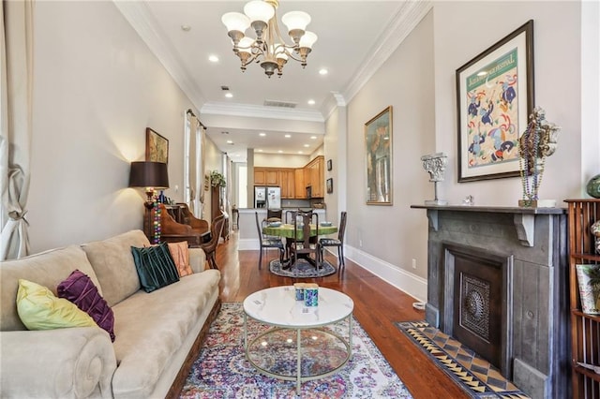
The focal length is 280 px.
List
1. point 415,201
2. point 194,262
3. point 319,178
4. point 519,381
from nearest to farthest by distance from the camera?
point 519,381 → point 194,262 → point 415,201 → point 319,178

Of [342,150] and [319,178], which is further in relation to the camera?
[319,178]

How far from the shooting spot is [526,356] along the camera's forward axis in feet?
5.61

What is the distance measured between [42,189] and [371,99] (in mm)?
4273

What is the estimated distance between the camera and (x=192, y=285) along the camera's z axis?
2.35 m

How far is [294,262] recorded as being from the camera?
4711mm

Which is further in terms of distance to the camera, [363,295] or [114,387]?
[363,295]

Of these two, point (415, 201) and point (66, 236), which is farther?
point (415, 201)

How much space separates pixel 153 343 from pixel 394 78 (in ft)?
13.0

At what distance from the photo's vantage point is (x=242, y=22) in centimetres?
253

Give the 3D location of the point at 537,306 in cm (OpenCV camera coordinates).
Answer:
(139, 63, 165)

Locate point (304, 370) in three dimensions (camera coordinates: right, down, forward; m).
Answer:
(0.03, 1.19, 1.96)

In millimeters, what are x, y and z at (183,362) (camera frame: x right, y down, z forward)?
(-718, 1006, 1737)

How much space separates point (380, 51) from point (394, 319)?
140 inches

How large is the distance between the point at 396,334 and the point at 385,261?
1.72 metres

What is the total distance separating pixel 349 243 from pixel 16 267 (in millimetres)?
5034

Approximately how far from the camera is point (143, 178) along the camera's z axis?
311cm

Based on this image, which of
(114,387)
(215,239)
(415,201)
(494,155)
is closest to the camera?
(114,387)

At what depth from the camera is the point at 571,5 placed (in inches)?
62.4

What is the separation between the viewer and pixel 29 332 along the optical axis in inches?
43.1

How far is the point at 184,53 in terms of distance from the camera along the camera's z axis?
426 cm

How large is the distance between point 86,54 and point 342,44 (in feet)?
10.0

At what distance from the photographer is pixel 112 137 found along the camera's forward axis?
2.89 m
